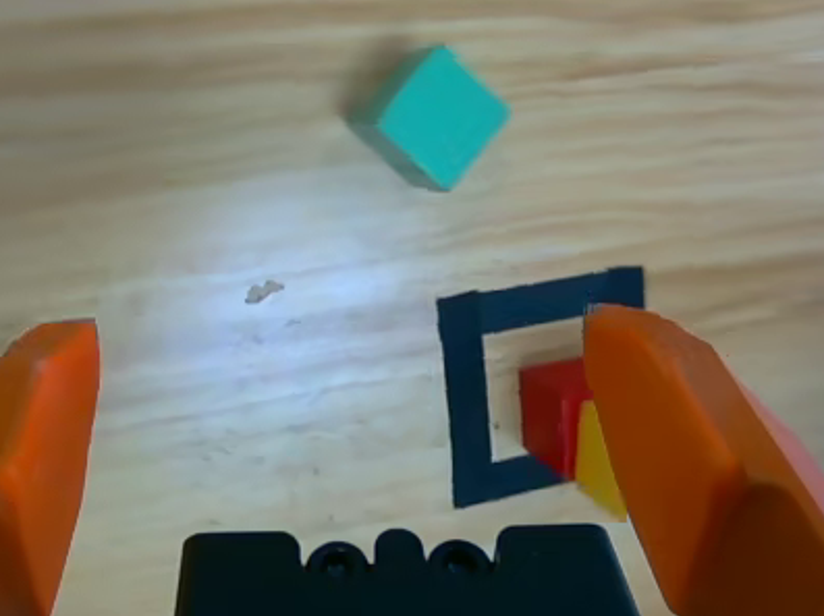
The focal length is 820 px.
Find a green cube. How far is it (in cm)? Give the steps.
Location: (434, 113)
Edges: (393, 76), (480, 150)
Apparent span = sqrt((480 - 393)**2 + (150 - 76)**2) = 114 px
Actual span ~ 4.4 cm
Depth = focal length * actual span / apparent span = 820 * 4.4 / 114 = 31.6 cm
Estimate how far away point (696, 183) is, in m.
0.377
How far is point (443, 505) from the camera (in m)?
0.385
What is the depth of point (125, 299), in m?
0.339
